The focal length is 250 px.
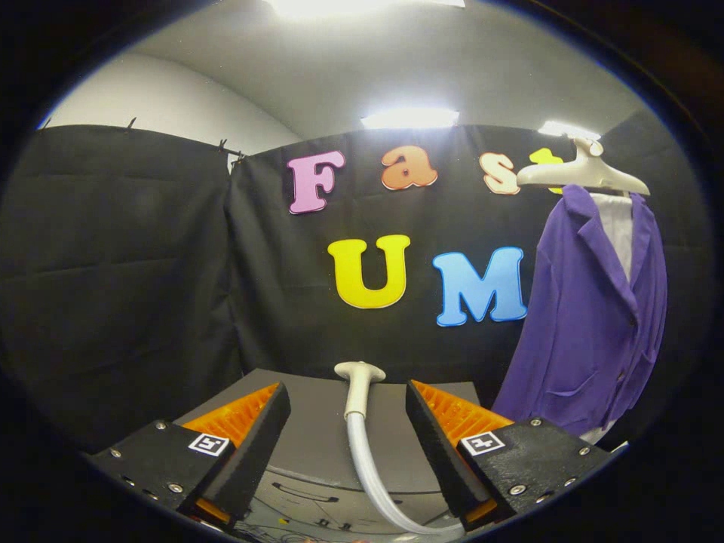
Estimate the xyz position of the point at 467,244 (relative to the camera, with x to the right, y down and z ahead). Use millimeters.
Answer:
(409, -121, 897)

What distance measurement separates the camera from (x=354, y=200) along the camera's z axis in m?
1.007

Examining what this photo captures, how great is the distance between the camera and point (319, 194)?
1.029 meters

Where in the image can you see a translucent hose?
(377, 482)

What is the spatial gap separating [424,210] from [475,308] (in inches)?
19.30

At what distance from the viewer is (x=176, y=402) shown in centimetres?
62.5

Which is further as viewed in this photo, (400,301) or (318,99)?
(318,99)

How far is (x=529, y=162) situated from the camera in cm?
81.9

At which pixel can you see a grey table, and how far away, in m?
(310, 422), 0.358 m

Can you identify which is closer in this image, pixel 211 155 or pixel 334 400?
pixel 334 400

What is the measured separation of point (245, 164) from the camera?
1029 mm

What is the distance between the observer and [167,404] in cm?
58.2

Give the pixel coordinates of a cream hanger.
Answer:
(583,173)

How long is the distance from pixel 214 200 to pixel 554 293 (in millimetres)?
1253

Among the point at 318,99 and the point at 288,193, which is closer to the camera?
the point at 288,193

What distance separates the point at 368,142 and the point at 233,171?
67.7 centimetres

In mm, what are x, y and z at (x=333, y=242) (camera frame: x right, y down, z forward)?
(-116, -139, 1013)

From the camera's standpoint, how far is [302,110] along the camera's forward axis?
2087mm

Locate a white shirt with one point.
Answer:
(618, 225)

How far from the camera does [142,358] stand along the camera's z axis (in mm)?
556

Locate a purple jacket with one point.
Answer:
(592,316)

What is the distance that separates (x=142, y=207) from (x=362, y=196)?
0.889 m
